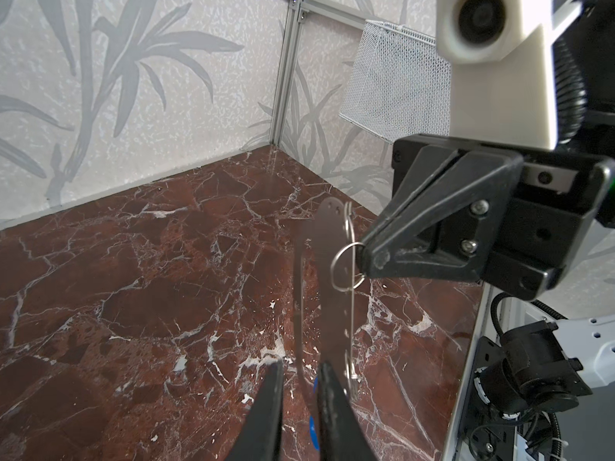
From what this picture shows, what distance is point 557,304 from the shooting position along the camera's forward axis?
60.6 cm

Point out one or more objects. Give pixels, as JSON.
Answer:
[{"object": "wire ring", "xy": [333, 263]}]

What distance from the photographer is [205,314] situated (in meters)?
0.406

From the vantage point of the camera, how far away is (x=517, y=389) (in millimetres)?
364

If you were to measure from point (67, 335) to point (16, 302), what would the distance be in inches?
3.60

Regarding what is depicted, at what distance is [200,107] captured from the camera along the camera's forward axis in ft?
2.079

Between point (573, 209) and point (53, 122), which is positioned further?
point (53, 122)

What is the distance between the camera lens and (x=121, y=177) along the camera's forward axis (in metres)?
0.567

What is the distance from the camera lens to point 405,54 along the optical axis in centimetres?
56.5

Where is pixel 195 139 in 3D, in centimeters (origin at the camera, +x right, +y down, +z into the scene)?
(-29.3, -22.2, 66.7)

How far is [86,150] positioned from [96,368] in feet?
1.266

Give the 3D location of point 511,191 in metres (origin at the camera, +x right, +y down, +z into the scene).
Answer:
(0.102, -0.018, 0.131)

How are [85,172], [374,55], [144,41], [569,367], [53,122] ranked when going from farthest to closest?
[374,55]
[85,172]
[144,41]
[53,122]
[569,367]

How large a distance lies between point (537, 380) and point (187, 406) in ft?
1.450

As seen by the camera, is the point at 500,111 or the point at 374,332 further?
the point at 374,332

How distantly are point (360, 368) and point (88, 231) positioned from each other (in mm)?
519

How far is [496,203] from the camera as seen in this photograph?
5.09 inches

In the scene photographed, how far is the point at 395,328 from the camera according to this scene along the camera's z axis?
0.481 metres
